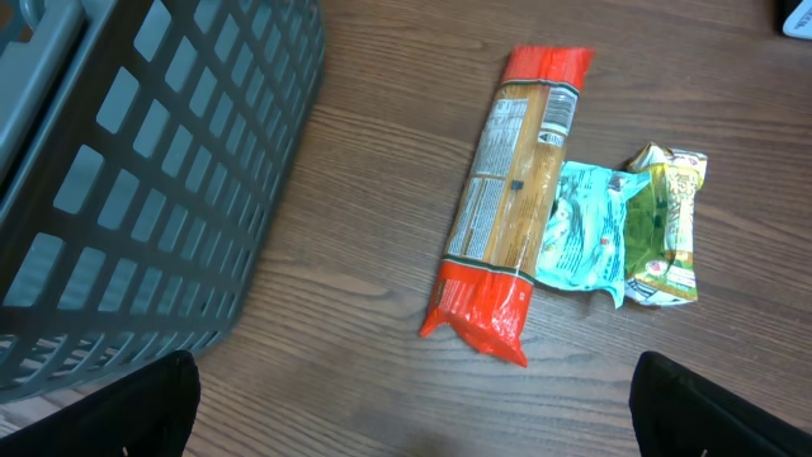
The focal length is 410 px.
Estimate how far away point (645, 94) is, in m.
0.415
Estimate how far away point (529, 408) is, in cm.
33.7
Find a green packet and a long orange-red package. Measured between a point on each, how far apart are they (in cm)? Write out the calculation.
Green packet: pixel (661, 278), depth ≈ 31.3 cm
Long orange-red package: pixel (484, 286), depth ≈ 32.5 cm
Offset in the image plane ≈ 13.4 cm
Depth offset = 32.5 - 31.3 = 1.2 cm
Total distance = sqrt(offset in the image plane^2 + depth offset^2) = sqrt(13.4^2 + 1.2^2) = 13.5 cm
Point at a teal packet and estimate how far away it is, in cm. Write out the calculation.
Position in the image: (581, 253)
Edges: (577, 289), (605, 168)
Size in the image = sqrt((605 - 577)^2 + (289 - 168)^2) = 124 px
True size ≈ 10.9 cm
Depth = focal length * true size / size in the image = 410 * 10.9 / 124 = 36.0 cm
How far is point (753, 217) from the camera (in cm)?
37.3
